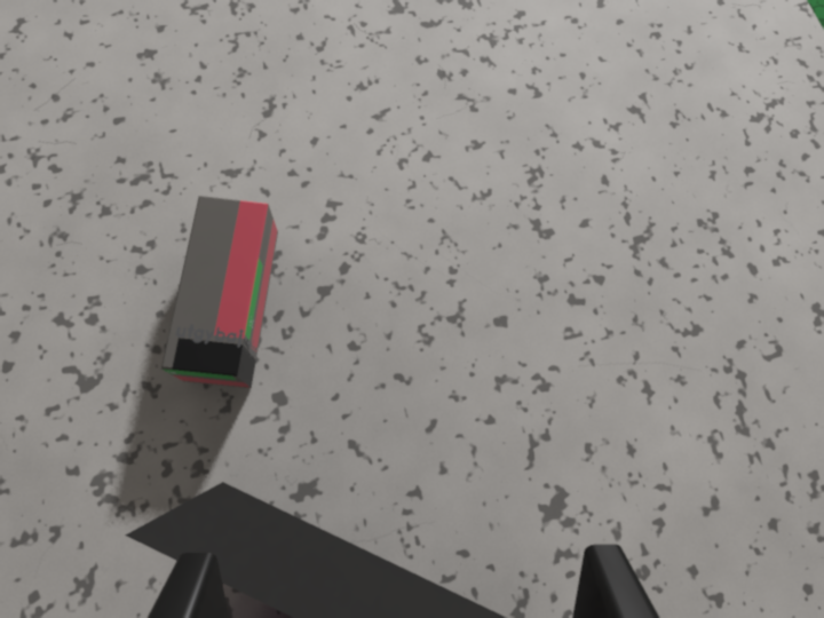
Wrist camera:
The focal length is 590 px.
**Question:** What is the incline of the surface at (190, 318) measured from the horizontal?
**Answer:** 0 deg

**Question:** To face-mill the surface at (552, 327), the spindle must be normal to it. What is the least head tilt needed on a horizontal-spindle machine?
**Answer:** 90 deg

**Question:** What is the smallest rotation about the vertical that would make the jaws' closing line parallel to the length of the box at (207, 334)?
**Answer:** 84 deg

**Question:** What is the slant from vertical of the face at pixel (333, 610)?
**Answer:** 11 deg

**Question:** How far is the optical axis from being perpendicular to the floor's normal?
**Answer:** 73 deg

